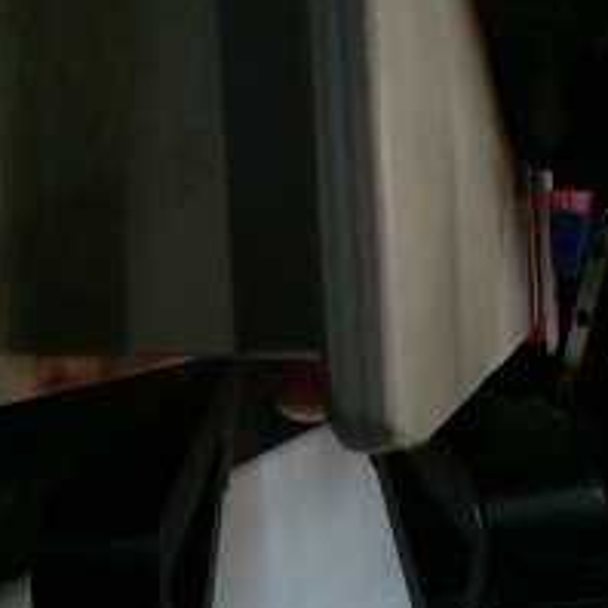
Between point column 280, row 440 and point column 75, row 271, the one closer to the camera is point column 75, row 271.
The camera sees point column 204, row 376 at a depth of 12.1cm.
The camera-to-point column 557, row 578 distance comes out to 7.2cm.
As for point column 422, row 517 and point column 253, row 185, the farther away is point column 422, row 517.
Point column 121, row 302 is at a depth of 7.8cm.
